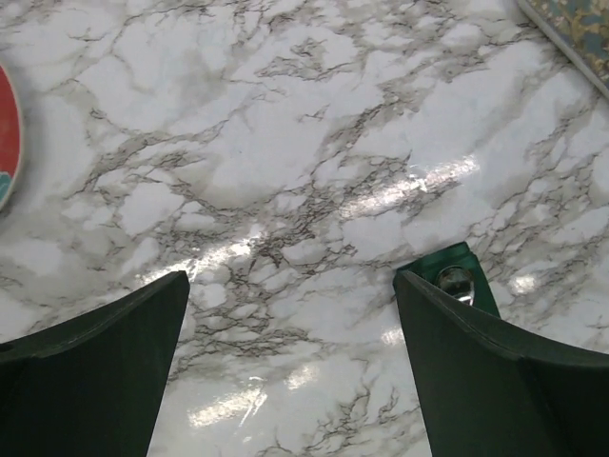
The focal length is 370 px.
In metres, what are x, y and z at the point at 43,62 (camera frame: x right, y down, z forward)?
(-0.236, -0.152, 0.329)

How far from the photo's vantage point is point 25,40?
0.329m

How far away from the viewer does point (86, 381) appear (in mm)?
82

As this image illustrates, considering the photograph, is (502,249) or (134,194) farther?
(502,249)

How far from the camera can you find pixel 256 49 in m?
0.348

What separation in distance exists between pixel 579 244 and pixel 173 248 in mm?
396

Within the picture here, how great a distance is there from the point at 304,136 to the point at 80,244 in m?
0.223

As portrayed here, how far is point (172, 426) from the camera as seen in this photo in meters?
0.327

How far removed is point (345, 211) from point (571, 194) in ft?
0.765

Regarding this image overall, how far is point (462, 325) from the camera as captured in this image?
90mm

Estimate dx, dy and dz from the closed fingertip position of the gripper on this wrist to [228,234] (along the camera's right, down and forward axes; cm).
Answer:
(-6.5, -1.7, 18.9)

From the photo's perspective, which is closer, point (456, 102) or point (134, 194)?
point (134, 194)

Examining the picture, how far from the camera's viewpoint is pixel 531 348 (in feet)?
0.239

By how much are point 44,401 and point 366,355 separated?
0.307 metres

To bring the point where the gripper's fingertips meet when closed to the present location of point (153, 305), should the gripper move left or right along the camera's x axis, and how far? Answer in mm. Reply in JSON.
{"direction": "left", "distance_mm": 42}

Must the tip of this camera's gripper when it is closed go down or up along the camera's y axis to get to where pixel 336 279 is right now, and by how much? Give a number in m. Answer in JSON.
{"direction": "down", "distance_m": 0.024}

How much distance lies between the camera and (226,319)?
13.19 inches

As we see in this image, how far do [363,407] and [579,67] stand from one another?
40.4 centimetres

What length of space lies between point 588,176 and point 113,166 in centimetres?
46.2

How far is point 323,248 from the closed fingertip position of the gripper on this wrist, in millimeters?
198

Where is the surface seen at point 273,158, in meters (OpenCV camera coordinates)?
(-0.031, -0.069, 0.345)

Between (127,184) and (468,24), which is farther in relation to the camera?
(468,24)

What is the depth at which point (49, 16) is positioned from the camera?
0.332 metres

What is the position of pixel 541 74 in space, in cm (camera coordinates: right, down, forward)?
(24.0, -16.1, 37.6)

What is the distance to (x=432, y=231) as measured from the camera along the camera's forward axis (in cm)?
35.7
